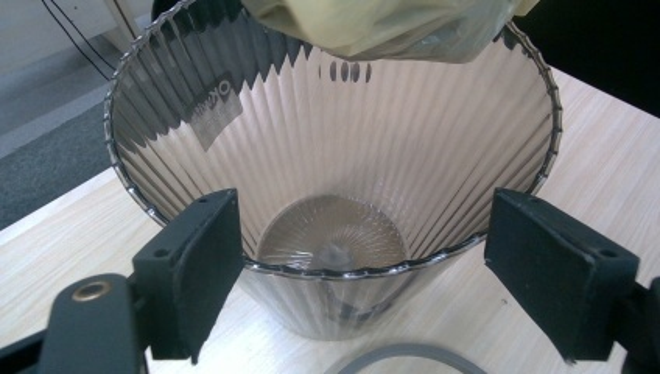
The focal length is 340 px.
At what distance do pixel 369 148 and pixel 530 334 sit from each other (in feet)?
0.803

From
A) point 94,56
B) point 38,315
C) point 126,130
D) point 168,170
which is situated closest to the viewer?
point 126,130

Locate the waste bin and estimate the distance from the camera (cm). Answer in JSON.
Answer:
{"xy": [335, 156], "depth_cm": 32.0}

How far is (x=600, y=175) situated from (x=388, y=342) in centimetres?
35.9

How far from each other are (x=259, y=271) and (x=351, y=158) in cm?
24.0

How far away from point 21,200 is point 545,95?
155.0 centimetres

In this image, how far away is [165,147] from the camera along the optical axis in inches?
7.37

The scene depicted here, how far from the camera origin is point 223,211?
0.086m

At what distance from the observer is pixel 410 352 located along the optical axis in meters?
0.322

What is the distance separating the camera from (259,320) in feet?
1.106

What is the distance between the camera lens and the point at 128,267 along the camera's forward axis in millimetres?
364

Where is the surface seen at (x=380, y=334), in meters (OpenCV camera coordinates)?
(0.049, 0.145, 0.331)

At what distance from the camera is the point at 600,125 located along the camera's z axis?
0.488m

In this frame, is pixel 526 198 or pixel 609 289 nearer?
pixel 609 289

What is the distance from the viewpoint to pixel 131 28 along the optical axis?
1.318m

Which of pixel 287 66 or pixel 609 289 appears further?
pixel 287 66

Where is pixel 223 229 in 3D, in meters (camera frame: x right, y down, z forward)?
(-0.027, 0.011, 0.087)

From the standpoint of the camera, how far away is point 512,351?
0.324 metres
